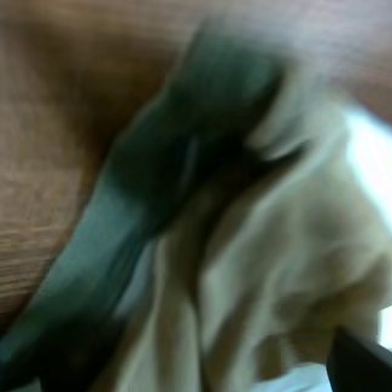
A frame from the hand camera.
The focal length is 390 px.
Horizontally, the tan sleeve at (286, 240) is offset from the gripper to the right.
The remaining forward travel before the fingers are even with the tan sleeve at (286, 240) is 4 cm.
